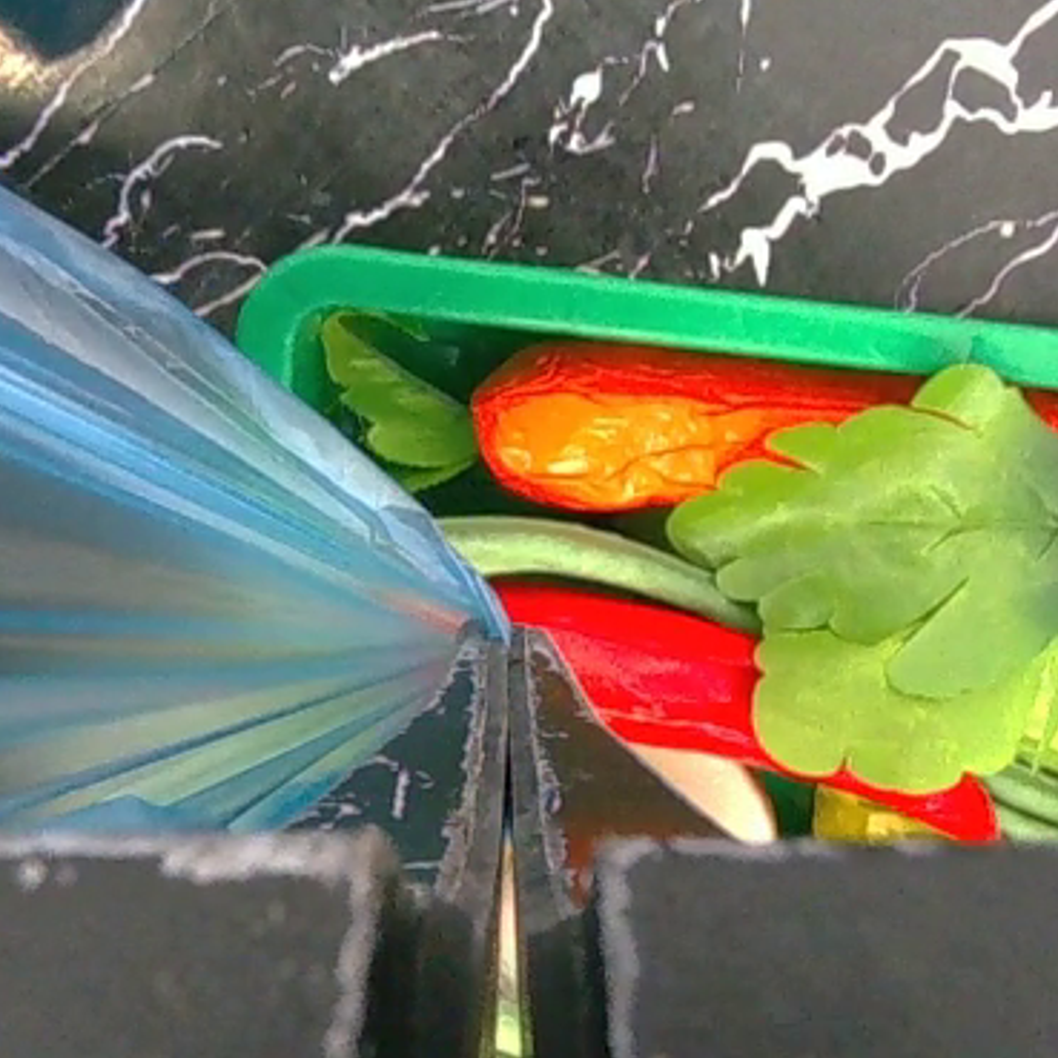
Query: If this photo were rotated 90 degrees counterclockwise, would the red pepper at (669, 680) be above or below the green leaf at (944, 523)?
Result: Below.
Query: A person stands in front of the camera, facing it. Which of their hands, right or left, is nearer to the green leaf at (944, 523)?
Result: Left.
